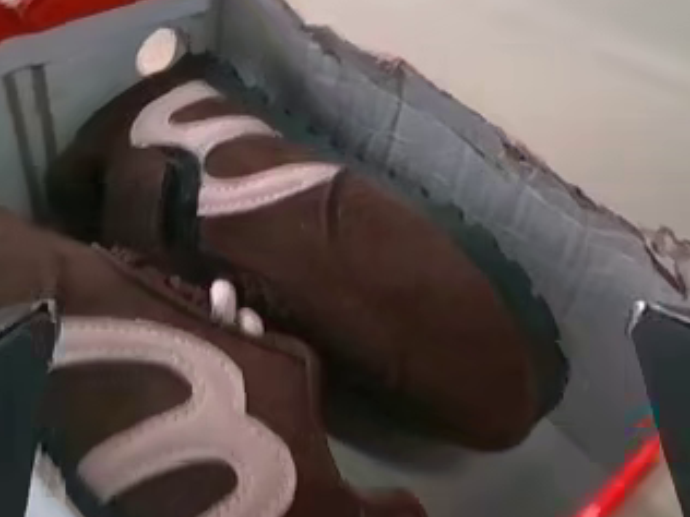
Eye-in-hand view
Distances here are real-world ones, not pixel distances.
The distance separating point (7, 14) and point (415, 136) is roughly 11.2 cm.
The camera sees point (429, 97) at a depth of 22.8 cm.
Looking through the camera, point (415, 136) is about 23.6 cm away.
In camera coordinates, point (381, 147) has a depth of 24.6 cm.
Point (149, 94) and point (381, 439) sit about 11.1 cm from each other.
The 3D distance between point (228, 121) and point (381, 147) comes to 4.6 cm.
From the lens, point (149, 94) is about 23.1 cm away.
